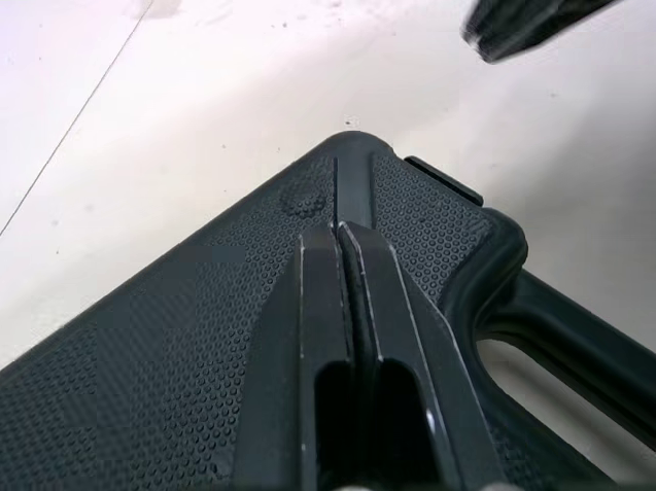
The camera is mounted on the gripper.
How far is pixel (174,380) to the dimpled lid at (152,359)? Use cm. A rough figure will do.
1 cm

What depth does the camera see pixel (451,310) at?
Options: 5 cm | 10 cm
10 cm

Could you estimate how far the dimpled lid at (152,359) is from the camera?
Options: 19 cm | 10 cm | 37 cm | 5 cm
10 cm

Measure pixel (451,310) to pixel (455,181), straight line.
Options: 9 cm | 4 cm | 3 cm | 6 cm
6 cm

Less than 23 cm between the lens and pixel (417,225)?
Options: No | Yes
Yes

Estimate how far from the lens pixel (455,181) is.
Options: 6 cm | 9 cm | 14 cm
14 cm

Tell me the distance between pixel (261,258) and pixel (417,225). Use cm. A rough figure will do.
4 cm

